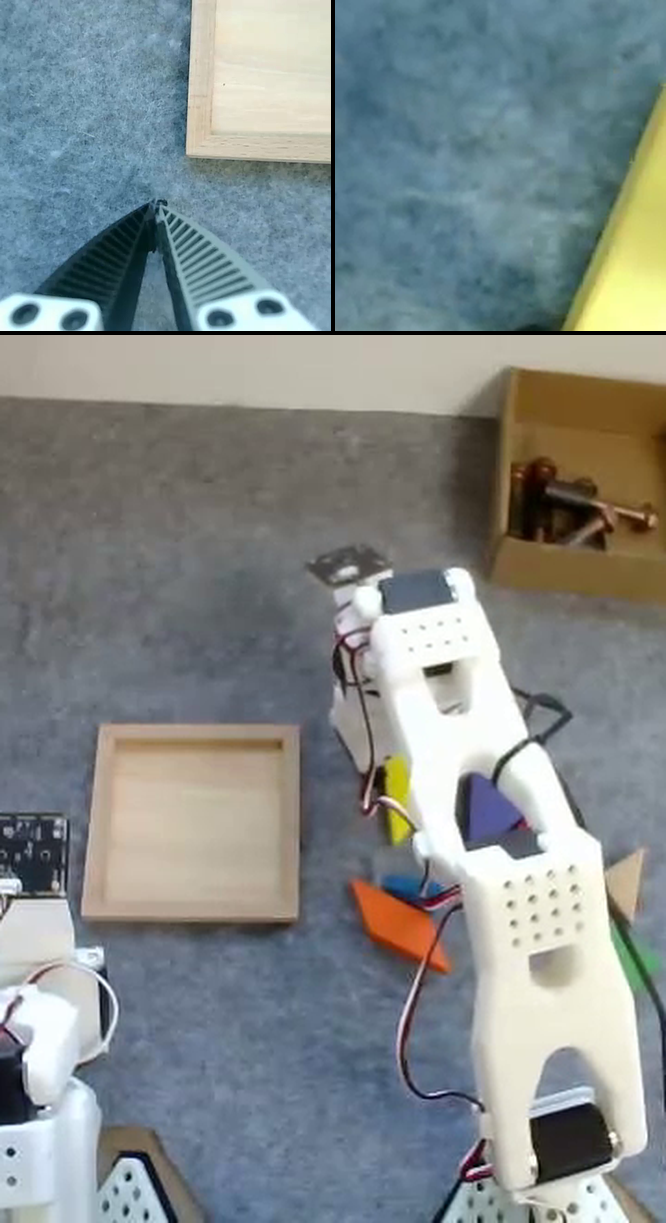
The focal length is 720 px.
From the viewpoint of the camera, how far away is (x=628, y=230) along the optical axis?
9.7 centimetres

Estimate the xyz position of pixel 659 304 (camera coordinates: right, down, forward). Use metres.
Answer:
(0.023, 0.020, 0.101)

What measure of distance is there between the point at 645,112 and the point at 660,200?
1.3 cm

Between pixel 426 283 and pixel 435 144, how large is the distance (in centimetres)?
2.4

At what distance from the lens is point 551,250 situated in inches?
4.34

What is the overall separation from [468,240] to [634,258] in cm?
2.7

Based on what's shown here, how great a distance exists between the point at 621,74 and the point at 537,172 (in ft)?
0.06

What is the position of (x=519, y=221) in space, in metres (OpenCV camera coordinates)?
(0.003, 0.008, 0.109)

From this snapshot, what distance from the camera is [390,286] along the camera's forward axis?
11.8 cm

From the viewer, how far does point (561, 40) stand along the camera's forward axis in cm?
9.7

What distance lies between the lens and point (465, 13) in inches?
3.84

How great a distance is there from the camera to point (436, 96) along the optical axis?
4.06 inches

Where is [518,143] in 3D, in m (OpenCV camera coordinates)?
(0.003, -0.003, 0.104)

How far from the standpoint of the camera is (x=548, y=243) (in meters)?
0.11

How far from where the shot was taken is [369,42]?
0.332ft

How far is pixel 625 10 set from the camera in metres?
0.09
